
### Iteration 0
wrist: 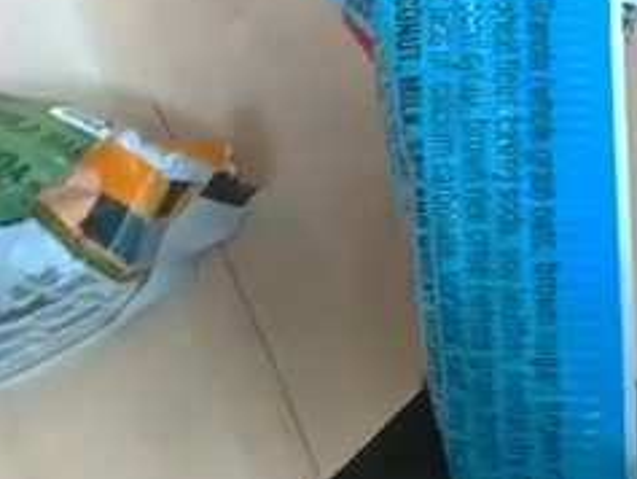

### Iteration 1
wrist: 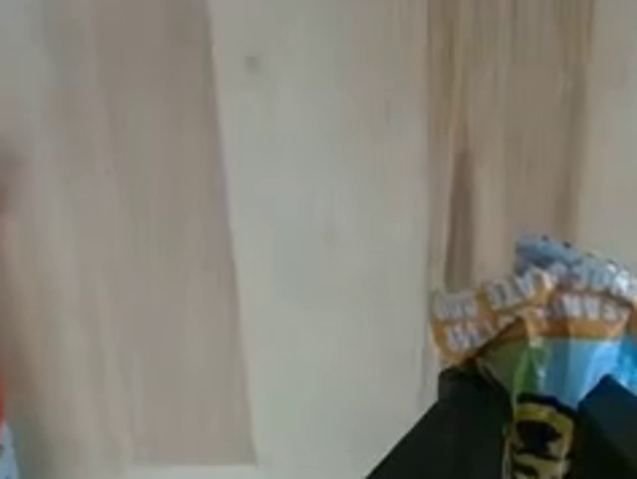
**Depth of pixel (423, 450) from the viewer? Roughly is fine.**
approximately 8 cm

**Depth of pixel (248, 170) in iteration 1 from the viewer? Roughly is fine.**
approximately 15 cm

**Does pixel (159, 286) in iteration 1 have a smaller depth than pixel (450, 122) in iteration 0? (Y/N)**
N

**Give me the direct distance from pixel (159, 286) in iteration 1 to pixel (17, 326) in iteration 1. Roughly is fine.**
approximately 3 cm

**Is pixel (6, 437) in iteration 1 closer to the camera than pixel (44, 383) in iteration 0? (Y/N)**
N

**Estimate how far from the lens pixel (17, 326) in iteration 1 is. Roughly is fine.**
approximately 17 cm

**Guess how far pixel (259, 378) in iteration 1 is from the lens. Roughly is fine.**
approximately 17 cm

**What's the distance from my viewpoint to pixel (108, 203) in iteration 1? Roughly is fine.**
approximately 16 cm

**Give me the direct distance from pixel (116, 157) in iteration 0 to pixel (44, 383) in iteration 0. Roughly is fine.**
approximately 4 cm

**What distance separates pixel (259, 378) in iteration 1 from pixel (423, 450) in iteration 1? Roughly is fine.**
approximately 9 cm

